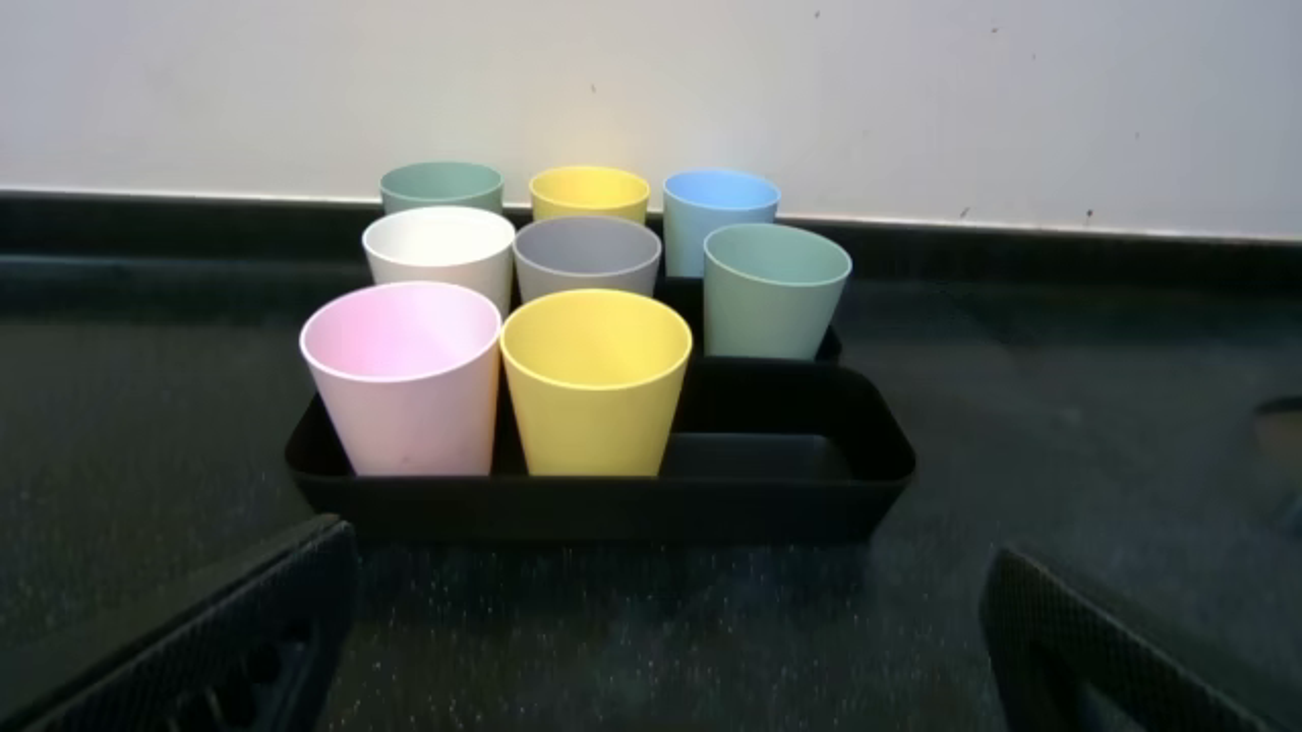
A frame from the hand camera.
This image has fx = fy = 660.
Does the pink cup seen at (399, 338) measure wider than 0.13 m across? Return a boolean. False
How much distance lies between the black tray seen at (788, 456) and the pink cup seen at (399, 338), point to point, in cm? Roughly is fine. Looks like 20 cm.
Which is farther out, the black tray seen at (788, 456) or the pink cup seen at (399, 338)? That's the black tray.
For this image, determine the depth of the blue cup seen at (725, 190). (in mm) About 459 mm.
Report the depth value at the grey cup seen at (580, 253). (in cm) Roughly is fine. 37 cm from the camera.
